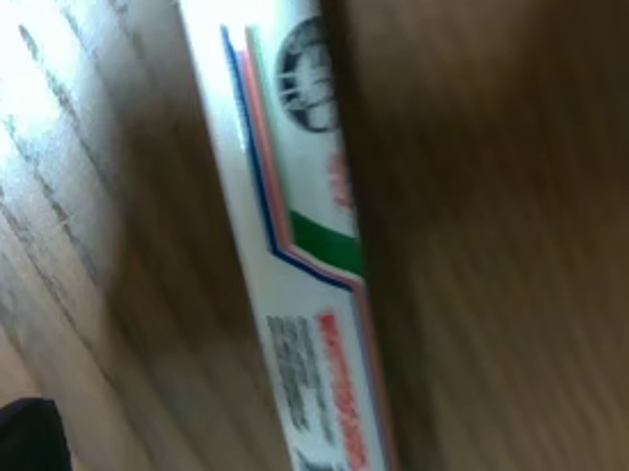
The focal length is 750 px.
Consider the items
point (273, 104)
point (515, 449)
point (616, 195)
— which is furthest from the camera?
point (515, 449)

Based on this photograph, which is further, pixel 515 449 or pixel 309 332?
pixel 515 449

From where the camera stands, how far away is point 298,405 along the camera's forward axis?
101 millimetres

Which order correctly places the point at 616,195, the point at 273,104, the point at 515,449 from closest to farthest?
1. the point at 273,104
2. the point at 616,195
3. the point at 515,449

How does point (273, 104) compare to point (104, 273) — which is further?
point (104, 273)

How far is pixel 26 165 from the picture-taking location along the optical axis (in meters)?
0.102

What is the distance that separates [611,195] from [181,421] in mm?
74

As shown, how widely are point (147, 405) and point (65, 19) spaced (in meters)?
0.059

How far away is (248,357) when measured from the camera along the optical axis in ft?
0.380

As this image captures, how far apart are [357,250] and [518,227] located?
0.027 metres

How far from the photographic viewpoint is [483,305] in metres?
0.113

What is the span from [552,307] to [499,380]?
15 millimetres

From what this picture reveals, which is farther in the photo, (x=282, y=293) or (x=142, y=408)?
(x=142, y=408)

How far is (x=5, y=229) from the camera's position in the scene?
0.106m

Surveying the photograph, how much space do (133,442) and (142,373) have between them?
1.3 centimetres

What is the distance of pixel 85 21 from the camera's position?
3.69 inches

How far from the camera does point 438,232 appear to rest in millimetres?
107

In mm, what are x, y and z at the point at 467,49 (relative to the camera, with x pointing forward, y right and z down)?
(95, 20, -25)

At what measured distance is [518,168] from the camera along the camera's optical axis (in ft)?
0.337

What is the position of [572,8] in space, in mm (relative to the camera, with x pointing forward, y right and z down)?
(93, 34, -30)

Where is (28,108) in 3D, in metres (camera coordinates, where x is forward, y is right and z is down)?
(0.098, -0.036, -0.016)

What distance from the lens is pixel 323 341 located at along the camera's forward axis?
3.78 inches
